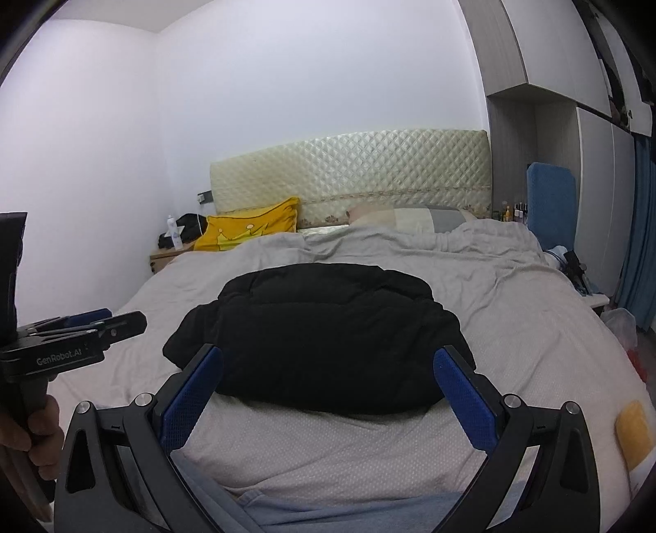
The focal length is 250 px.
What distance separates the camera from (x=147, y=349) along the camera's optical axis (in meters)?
0.578

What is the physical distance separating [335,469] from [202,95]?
6.606 ft

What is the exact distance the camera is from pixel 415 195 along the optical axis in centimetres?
128.7

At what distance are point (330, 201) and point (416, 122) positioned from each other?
2.291 feet

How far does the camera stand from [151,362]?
0.528 metres

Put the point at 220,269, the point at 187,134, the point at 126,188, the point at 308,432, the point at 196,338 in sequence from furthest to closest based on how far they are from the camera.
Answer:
the point at 187,134
the point at 126,188
the point at 220,269
the point at 196,338
the point at 308,432

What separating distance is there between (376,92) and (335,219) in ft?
2.663

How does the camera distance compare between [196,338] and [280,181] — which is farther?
[280,181]

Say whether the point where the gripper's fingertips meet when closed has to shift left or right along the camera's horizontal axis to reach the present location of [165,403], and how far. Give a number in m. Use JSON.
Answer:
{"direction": "left", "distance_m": 0.058}

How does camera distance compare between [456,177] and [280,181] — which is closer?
[456,177]

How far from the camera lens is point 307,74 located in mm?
1157

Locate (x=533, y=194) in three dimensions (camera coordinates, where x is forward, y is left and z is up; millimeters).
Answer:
(793, -923, 353)

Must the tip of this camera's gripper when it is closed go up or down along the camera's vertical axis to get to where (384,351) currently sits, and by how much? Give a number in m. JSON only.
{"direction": "down", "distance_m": 0.080}

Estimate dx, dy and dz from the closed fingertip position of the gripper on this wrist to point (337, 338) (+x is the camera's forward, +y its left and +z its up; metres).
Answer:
(0.244, -0.017, -0.062)

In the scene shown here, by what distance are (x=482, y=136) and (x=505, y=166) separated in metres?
0.229

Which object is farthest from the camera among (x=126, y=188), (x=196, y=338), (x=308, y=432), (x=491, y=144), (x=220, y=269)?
(x=126, y=188)

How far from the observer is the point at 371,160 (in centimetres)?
127.1

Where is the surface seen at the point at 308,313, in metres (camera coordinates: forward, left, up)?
(0.404, 0.027, -0.065)

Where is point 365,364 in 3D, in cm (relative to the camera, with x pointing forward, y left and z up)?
(34.9, -5.8, -13.3)

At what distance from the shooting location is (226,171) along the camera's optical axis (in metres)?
1.437

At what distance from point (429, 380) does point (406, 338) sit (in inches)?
3.05

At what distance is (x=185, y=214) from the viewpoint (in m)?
1.725

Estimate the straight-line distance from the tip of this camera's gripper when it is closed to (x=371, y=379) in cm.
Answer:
24.7

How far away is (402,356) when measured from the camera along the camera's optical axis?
13.81 inches

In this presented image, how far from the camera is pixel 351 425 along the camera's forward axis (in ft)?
1.135

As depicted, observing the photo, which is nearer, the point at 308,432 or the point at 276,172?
the point at 308,432

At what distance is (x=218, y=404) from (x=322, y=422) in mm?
208
